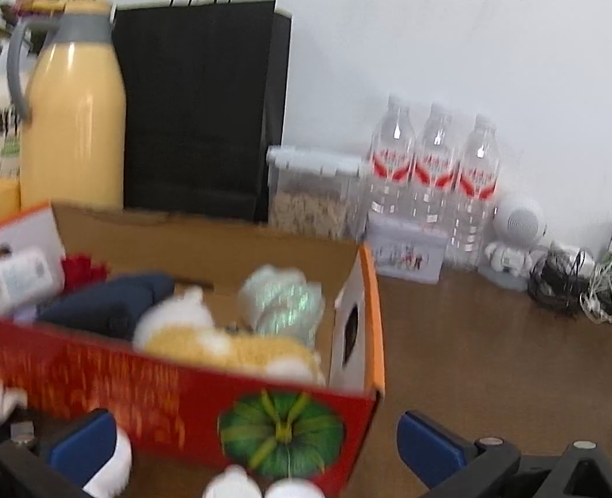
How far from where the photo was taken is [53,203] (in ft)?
1.309

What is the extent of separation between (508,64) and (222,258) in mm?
506

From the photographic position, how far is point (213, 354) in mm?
207

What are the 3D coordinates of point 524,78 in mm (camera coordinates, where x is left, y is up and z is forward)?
(-332, 265, 561)

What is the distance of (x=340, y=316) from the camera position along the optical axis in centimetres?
35.9

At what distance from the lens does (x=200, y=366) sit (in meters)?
0.175

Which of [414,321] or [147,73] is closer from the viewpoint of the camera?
[414,321]

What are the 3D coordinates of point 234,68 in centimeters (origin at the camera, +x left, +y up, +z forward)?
(8.6, 23.3, 51.7)

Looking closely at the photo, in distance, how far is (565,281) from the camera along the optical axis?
1.785 feet

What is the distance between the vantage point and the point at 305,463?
18.7 cm

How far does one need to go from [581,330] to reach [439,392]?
12.01 inches

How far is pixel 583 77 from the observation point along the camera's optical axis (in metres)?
0.539

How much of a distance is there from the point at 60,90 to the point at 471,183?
0.530 m

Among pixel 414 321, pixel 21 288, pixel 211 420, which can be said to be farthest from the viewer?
pixel 414 321

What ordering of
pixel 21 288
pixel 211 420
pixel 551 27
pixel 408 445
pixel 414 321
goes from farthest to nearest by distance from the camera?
pixel 551 27
pixel 414 321
pixel 21 288
pixel 211 420
pixel 408 445

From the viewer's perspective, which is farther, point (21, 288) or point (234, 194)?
point (234, 194)

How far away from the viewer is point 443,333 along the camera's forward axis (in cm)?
40.0

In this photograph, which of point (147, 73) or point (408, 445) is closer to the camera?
point (408, 445)

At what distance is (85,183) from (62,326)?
29.7cm

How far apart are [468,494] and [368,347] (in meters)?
0.156

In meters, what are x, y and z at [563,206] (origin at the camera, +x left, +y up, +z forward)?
(-0.410, 0.080, 0.601)

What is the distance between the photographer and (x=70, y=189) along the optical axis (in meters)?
0.453

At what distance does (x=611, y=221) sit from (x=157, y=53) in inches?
28.94
